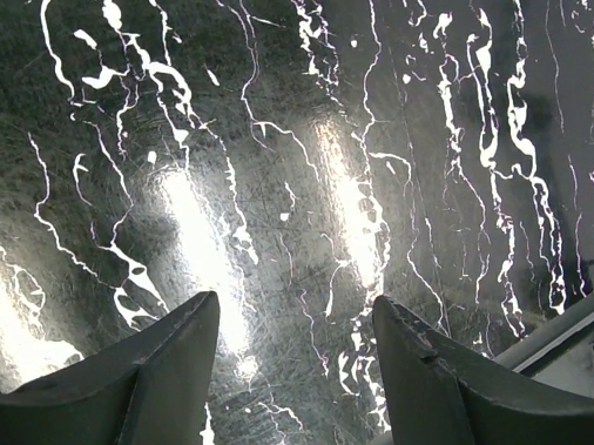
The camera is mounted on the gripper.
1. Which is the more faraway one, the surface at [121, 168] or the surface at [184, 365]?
surface at [121, 168]
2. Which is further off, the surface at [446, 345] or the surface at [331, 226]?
surface at [331, 226]
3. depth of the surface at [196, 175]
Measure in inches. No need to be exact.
11
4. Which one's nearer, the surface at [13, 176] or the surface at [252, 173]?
surface at [13, 176]
